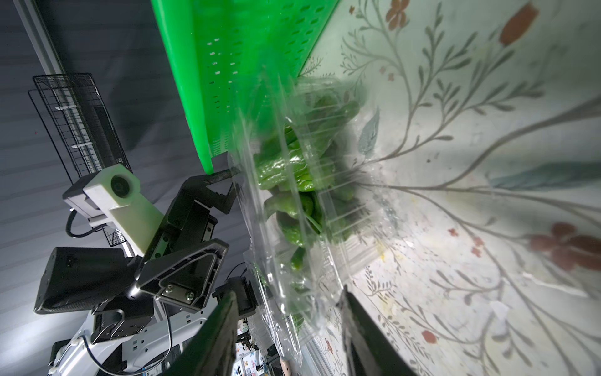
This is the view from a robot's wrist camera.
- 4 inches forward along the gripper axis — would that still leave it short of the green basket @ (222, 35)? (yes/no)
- No
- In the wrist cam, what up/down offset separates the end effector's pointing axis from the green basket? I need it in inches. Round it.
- Up 4 inches
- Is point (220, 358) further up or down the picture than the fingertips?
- Down
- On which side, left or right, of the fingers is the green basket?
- Left
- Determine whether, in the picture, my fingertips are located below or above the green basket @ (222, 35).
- Below
